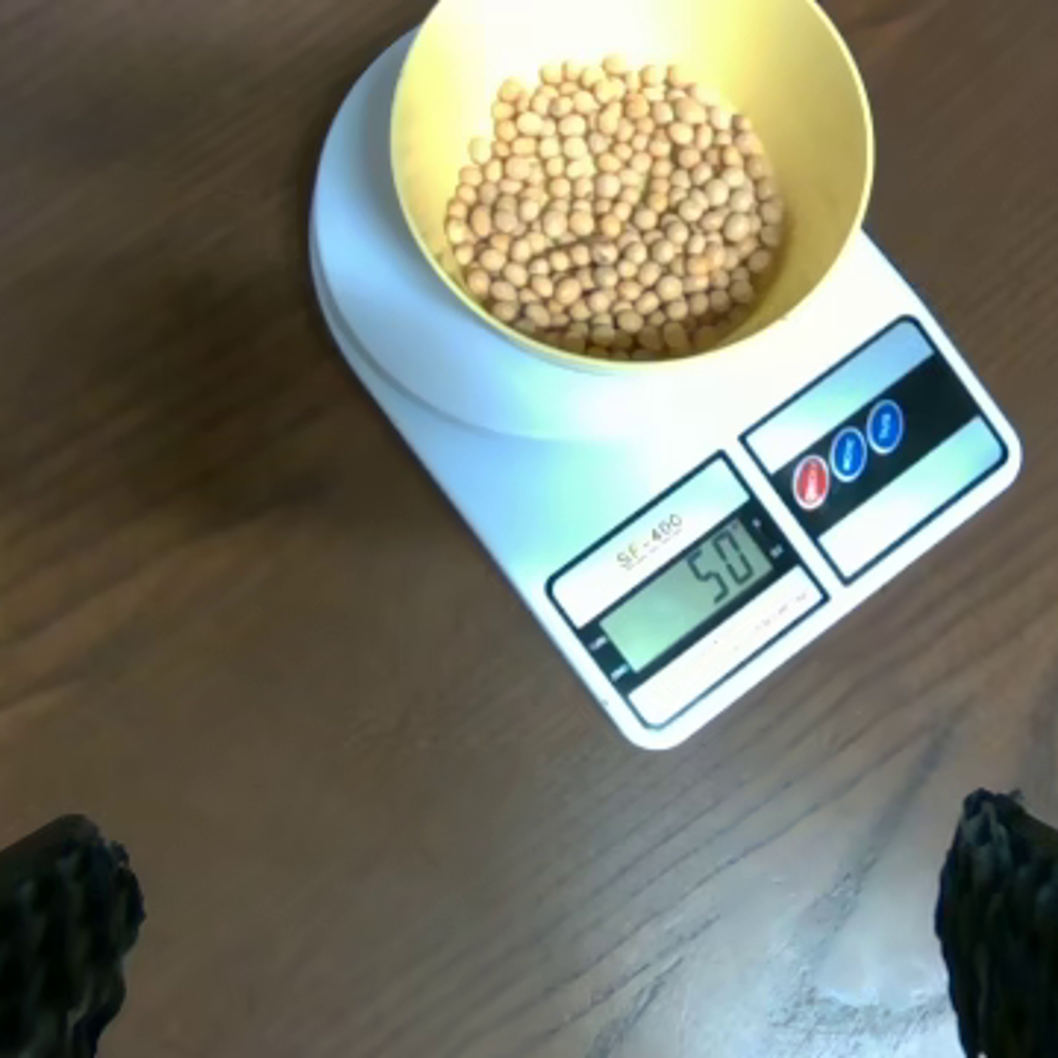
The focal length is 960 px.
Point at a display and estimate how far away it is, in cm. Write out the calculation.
Position in the image: (703, 583)
Endpoints: (618, 647), (757, 543)
Size in the image = sqrt((757 - 618)^2 + (647 - 543)^2) = 174 px
Actual size ≈ 5.2 cm
Depth = focal length * actual size / size in the image = 960 * 5.2 / 174 = 28.7 cm
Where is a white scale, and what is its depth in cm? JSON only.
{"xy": [697, 501], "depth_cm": 28.3}
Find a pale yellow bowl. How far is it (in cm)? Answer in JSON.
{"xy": [756, 48], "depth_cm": 25.7}
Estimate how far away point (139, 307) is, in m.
0.313
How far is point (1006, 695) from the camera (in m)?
0.297
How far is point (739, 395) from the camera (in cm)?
28.7
